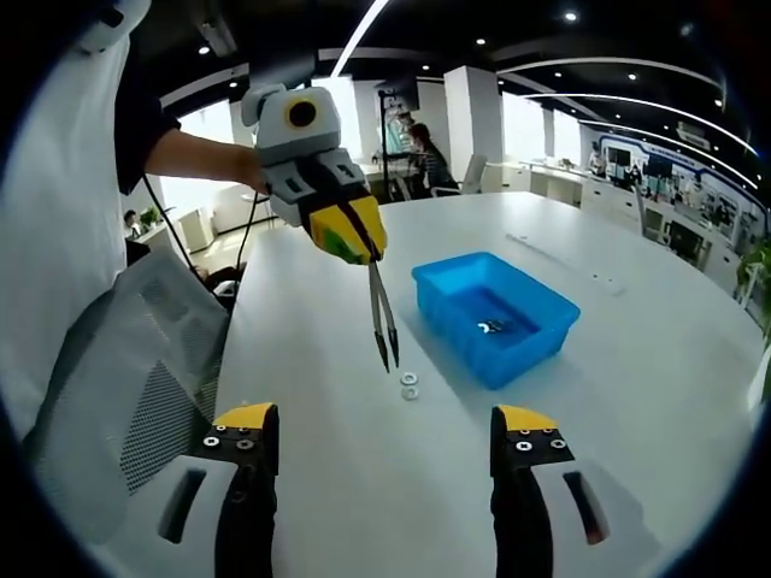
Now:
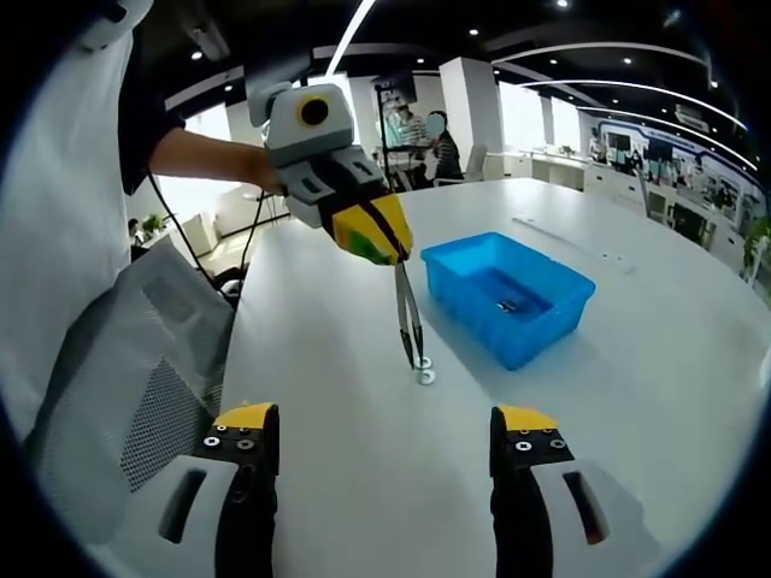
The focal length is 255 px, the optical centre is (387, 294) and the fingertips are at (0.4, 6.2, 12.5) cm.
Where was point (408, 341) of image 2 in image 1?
[382, 344]
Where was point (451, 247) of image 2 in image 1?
[442, 266]
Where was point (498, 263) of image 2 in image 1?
[487, 281]
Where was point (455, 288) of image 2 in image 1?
[444, 306]
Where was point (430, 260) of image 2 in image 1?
[421, 278]
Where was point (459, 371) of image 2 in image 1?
[443, 388]
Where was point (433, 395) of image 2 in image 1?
[417, 411]
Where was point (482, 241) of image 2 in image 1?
[473, 261]
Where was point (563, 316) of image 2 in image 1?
[547, 338]
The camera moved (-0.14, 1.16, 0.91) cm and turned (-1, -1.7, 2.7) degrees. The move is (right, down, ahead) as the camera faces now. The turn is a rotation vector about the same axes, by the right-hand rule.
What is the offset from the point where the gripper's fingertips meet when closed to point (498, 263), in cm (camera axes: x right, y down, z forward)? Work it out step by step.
Match in image 1: (487, 281)
Lens distortion: small
Without the rotation = (487, 281) rotated by (1, 1.7, -2.7) degrees = (495, 271)
Disparity in y = 271 - 263 = 8 px, too small to triangulate
Depth ≈ 32.1 cm
Right of the camera ≈ 15.1 cm
Down from the camera ≈ -4.3 cm
Offset = (right, down, depth) - fingertips = (15.1, -4.3, 32.1) - (0.4, 6.2, 12.5) = (14.7, -10.5, 19.6) cm
If I closed now, would that point be between the fingertips? no
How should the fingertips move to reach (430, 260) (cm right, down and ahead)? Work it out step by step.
Match in image 1: (421, 278)
Lens distortion: small
Without the rotation = (421, 278) rotated by (1, 1.7, -2.7) degrees = (428, 272)
Disparity in y = 272 - 260 = 12 px
Pixels from centre = 272 - 294 = -22 px
Depth = (focal length × move down - pixels from centre × move ahead) / disparity = (255 × 1.16 - (-22) × 0.91) / 12 = (295.8 - (-20.02)) / 12 = 315.82 / 12 = 26.3 cm
Right of the camera ≈ 4.6 cm
Down from the camera ≈ -3.5 cm
Offset = (right, down, depth) - fingertips = (4.6, -3.5, 26.3) - (0.4, 6.2, 12.5) = (4.2, -9.7, 13.8) cm
If I closed now, would that point be between the fingertips? no
